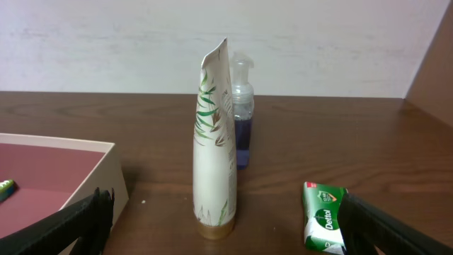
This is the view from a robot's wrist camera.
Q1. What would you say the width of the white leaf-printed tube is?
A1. approximately 37 mm

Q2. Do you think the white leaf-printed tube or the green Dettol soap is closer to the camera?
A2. the white leaf-printed tube

